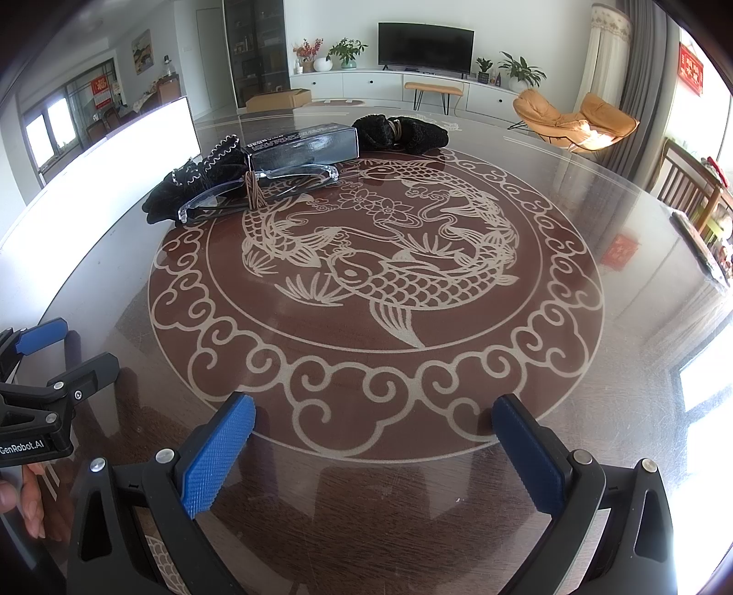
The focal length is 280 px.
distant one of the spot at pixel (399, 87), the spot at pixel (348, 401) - the spot at pixel (399, 87)
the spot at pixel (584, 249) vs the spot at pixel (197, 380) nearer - the spot at pixel (197, 380)
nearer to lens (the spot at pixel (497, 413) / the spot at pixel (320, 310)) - the spot at pixel (497, 413)
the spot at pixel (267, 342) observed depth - 130 mm
